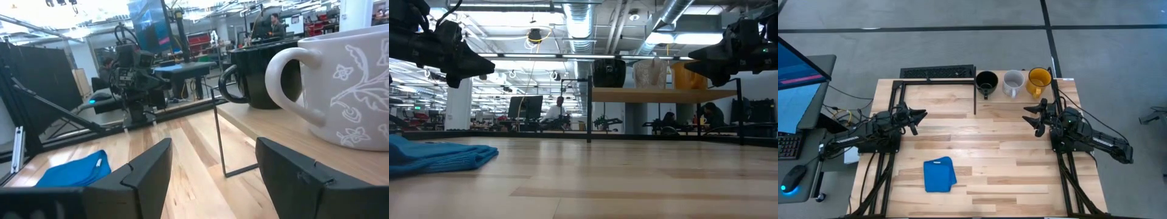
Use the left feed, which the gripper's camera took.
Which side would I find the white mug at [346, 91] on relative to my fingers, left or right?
right
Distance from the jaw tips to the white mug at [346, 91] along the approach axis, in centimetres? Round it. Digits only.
5
